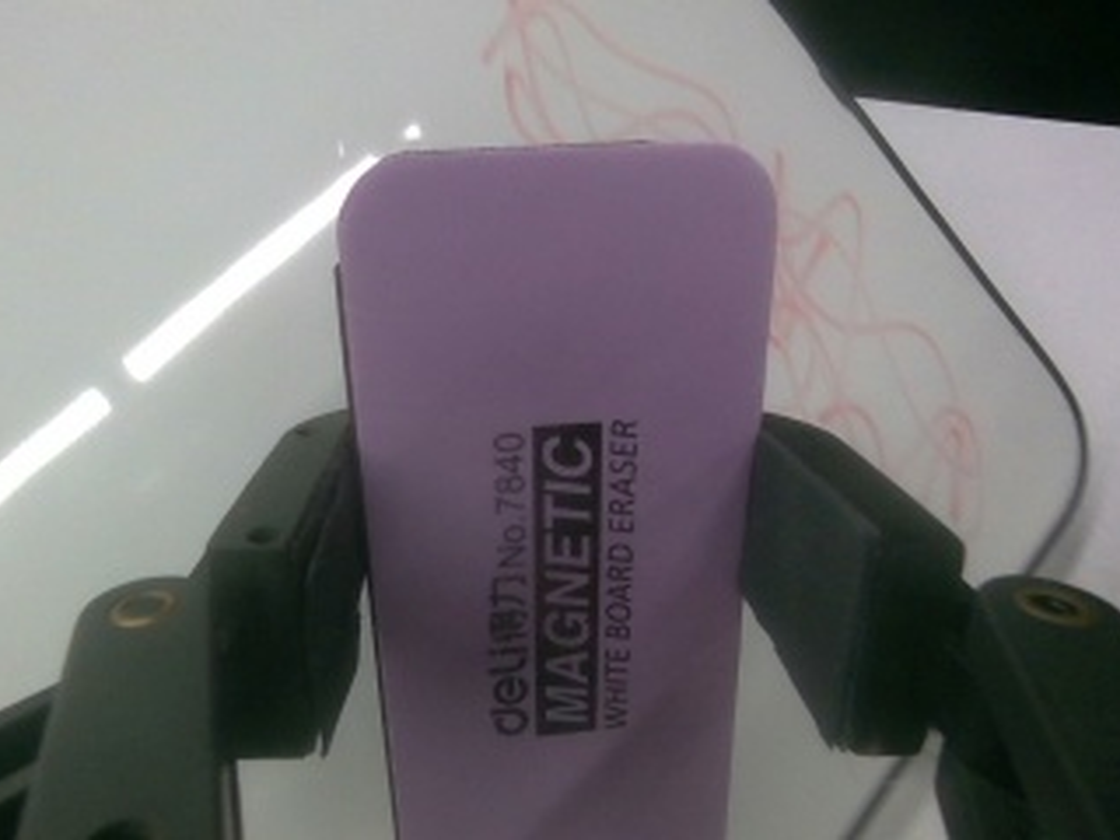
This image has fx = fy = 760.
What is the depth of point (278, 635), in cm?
7.0
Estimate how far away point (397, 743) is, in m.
0.092
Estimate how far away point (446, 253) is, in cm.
8.3
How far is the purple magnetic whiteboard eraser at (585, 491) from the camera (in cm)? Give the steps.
Physical size ≈ 4.4 cm
Edges: (365, 491), (743, 491)
Size in the image = 743 − 365 = 378 px
Depth = focal length × physical size ÷ size in the image = 760 × 4.4 ÷ 378 = 8.8 cm
